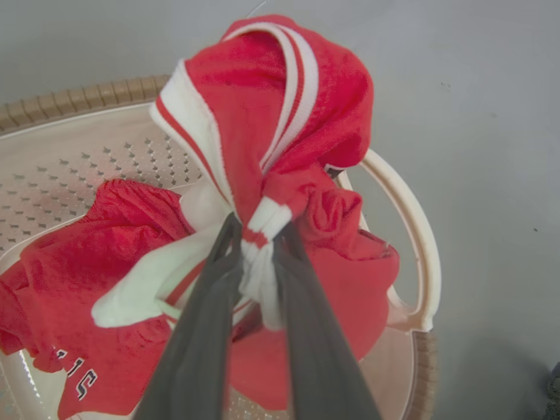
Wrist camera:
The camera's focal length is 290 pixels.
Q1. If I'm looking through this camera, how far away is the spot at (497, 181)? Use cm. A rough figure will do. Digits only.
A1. 42

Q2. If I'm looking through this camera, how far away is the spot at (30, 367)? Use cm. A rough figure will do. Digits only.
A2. 22

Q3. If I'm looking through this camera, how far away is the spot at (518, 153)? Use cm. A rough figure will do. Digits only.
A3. 44

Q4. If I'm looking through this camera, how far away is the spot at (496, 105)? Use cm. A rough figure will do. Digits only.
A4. 44

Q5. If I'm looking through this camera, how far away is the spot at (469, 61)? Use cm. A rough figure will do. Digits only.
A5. 44

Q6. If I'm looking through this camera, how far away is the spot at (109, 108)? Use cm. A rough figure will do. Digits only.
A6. 15

